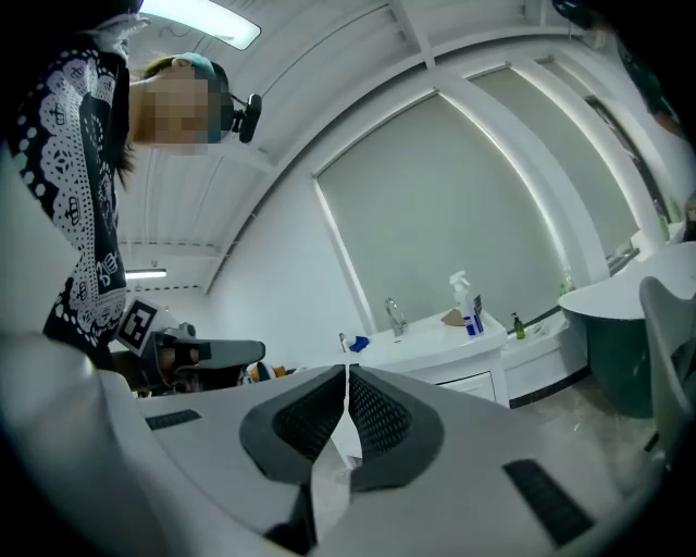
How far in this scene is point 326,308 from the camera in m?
1.408

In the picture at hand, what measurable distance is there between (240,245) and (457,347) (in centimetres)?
290.2

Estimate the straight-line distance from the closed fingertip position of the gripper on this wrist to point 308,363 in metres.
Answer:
1.690

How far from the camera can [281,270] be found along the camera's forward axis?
1.742 m

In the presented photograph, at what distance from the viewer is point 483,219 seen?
924 millimetres

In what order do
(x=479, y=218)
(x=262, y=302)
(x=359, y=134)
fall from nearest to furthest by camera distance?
(x=479, y=218)
(x=359, y=134)
(x=262, y=302)

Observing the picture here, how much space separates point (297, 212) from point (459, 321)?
1685 millimetres

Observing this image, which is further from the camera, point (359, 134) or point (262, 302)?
point (262, 302)

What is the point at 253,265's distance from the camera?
207.4 cm

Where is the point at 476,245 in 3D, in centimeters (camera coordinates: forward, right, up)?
(96.3, 91.4, 27.1)

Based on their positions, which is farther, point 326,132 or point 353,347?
point 326,132

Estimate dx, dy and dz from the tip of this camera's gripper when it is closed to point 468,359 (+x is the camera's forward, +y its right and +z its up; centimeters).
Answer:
(36.2, 43.2, -21.5)

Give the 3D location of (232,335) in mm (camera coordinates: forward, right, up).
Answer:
(2656, -2195, -989)

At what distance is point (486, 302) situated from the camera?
3.084 ft

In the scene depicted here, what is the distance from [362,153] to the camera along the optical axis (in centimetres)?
136.6

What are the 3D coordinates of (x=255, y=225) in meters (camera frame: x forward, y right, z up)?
(2.070, -1.316, 0.824)

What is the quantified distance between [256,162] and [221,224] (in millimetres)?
1326

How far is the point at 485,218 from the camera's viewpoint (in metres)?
0.915

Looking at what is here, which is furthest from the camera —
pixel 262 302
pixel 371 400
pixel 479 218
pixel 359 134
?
pixel 262 302

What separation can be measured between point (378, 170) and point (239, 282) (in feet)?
8.160

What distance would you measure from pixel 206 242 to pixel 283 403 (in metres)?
3.351

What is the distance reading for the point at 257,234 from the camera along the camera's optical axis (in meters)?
2.027

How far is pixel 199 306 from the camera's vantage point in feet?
10.521

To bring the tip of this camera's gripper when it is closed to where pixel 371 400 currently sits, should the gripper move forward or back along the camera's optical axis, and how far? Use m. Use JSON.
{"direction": "back", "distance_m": 0.021}

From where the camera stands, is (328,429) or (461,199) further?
(461,199)

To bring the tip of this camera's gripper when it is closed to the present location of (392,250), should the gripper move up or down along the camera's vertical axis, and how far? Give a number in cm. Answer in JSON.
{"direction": "up", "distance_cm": 31.9}

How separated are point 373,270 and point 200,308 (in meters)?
4.334
